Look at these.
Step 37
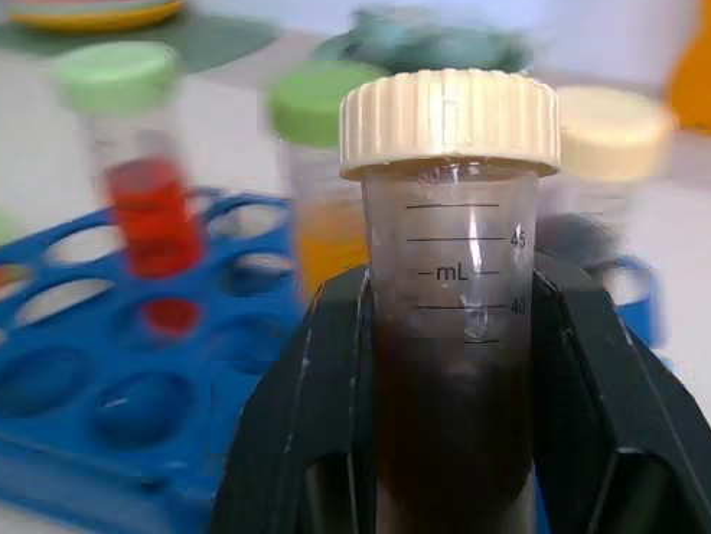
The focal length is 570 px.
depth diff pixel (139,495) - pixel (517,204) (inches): 2.8
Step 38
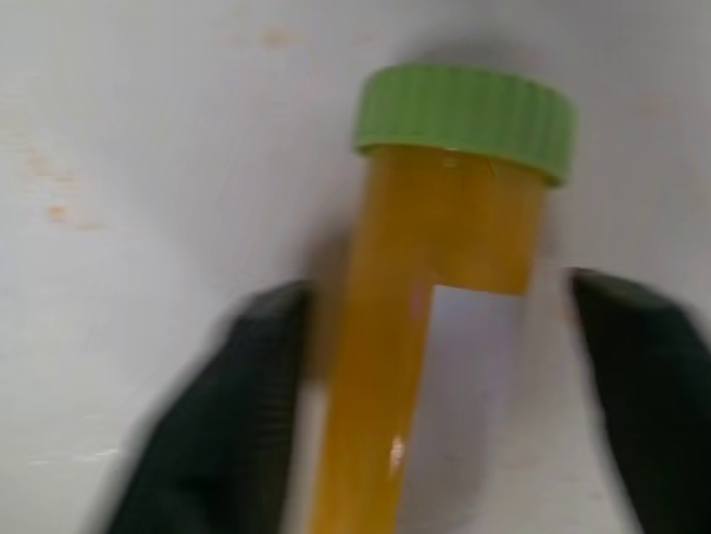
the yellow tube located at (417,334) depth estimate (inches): 3.4
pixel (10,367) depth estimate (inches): 4.5
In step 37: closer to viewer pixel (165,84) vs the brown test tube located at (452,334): brown test tube located at (452,334)
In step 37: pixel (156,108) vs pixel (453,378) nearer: pixel (453,378)
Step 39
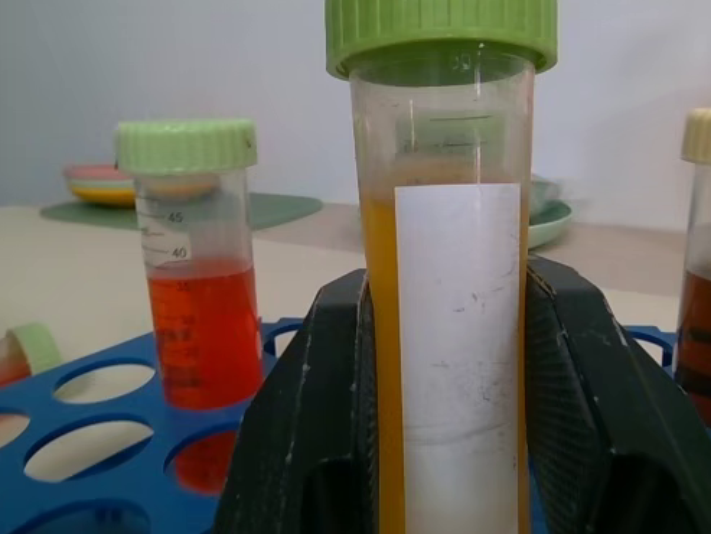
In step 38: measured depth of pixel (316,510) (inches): 3.9
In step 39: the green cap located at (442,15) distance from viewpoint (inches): 2.8
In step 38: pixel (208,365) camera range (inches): 3.0
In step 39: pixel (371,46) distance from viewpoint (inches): 3.0
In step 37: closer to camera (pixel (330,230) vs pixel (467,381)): pixel (467,381)
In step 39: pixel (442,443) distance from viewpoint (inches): 3.2
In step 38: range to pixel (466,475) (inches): 3.6
